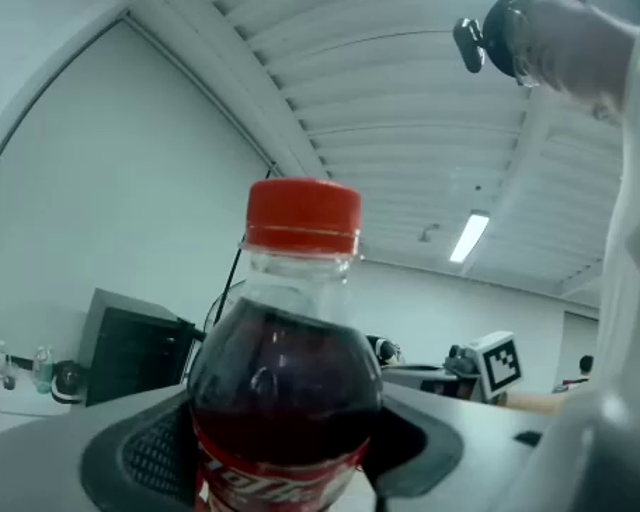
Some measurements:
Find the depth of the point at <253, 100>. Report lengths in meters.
About 1.47 meters from the camera.

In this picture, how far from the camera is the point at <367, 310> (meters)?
3.74 meters, roughly.

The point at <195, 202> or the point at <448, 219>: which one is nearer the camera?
The point at <195, 202> is the nearer one.

